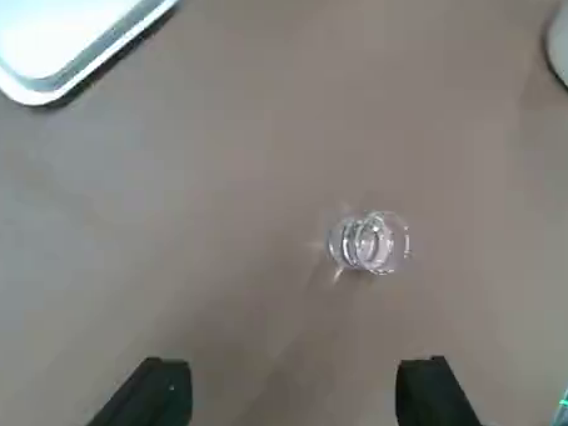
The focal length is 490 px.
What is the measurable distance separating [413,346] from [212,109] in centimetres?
28.2

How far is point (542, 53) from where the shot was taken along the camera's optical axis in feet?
1.744

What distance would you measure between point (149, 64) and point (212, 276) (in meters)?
0.174

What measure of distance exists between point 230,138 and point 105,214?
4.47 inches

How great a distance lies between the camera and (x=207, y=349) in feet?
1.268

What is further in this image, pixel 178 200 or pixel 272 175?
pixel 272 175

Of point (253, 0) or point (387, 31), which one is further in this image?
point (387, 31)

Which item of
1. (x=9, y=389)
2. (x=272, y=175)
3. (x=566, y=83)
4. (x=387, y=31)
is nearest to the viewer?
(x=9, y=389)

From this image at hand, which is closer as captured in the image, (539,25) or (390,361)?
(390,361)

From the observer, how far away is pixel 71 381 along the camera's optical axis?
1.164 ft

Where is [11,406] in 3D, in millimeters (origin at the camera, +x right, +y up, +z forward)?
(-183, -131, 342)

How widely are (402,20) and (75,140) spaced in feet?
1.046

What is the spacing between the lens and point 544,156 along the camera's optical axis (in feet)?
1.711

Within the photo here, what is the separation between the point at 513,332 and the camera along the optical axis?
1.609 feet

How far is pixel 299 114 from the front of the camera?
0.426 m

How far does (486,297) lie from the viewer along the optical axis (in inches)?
18.92

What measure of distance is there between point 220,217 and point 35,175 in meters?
0.134

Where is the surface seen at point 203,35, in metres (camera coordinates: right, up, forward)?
(-0.065, 0.146, 0.403)

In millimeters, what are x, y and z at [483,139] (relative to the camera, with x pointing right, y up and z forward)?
(211, 78, 494)

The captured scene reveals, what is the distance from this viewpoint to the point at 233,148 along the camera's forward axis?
405 millimetres

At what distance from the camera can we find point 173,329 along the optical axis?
380 millimetres

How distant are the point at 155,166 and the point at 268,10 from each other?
0.169 meters

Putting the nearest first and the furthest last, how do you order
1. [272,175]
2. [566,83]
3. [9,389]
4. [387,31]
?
[9,389] → [272,175] → [387,31] → [566,83]
